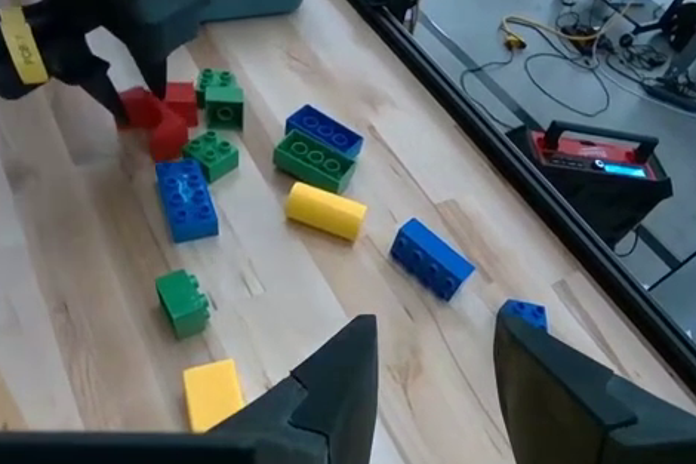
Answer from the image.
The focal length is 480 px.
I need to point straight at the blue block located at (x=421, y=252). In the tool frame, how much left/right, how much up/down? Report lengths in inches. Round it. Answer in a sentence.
It's 1 in to the right and 3 in down in the gripper's frame.
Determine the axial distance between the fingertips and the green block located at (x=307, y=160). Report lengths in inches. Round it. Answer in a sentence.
Along the gripper's pointing direction, the green block located at (x=307, y=160) lies ahead of the fingertips by 13 in.
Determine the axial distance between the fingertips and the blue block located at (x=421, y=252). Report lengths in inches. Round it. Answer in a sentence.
Along the gripper's pointing direction, the blue block located at (x=421, y=252) lies ahead of the fingertips by 10 in.
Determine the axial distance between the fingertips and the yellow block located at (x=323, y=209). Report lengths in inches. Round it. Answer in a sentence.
Along the gripper's pointing direction, the yellow block located at (x=323, y=209) lies ahead of the fingertips by 11 in.
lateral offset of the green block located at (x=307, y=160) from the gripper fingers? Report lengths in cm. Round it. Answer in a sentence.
Measured left/right from the fingertips, the green block located at (x=307, y=160) sits 8 cm to the left.
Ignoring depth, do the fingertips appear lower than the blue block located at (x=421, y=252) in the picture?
Yes.
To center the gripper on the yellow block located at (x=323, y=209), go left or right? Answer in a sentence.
With the gripper as reference, the yellow block located at (x=323, y=209) sits to the left.
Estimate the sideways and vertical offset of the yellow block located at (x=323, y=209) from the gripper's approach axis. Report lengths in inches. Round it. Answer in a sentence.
The gripper should go 2 in to the left and 2 in down.
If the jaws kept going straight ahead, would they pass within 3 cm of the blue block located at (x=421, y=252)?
no
